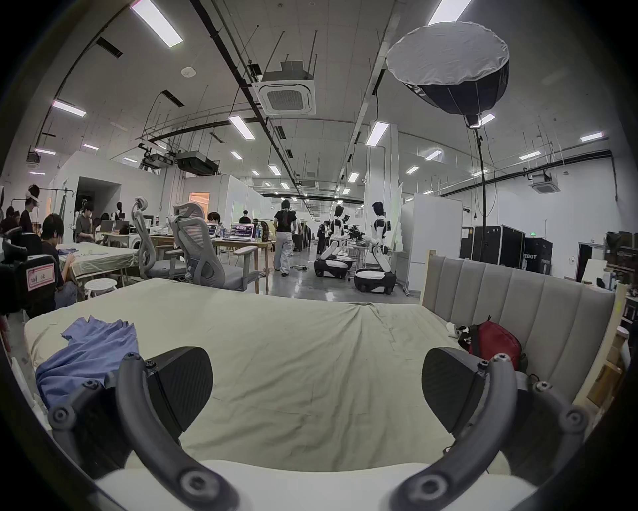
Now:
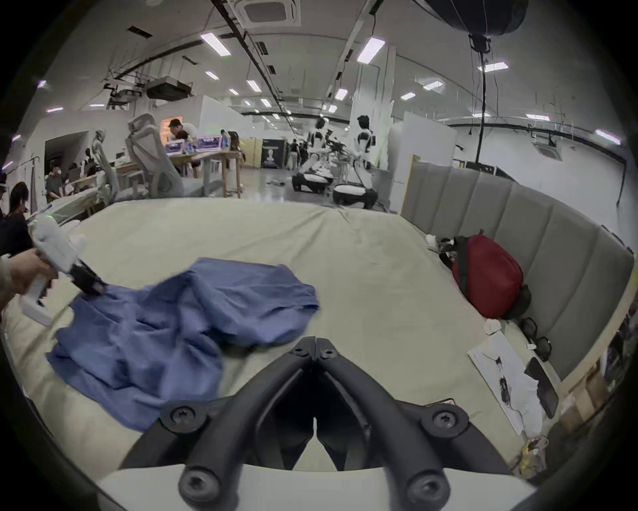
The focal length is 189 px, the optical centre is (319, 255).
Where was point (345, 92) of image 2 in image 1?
[357, 174]
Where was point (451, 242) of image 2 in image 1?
[466, 330]
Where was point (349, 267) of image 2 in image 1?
[391, 365]
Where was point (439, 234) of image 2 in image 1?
[456, 321]
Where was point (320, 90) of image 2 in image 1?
[333, 173]
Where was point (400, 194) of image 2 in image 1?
[418, 277]
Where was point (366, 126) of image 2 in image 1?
[381, 212]
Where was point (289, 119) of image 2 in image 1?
[306, 201]
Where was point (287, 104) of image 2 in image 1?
[304, 188]
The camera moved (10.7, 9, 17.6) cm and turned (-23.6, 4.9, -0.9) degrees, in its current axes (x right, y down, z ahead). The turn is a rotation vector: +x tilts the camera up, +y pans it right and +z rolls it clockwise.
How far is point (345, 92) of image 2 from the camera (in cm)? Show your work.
In image 1: (357, 174)
Lens distortion: too large to triangulate
Depth by eye: about 497.2 cm
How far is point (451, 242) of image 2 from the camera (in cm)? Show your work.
In image 1: (466, 330)
Lens distortion: too large to triangulate
Depth by eye: about 53.6 cm
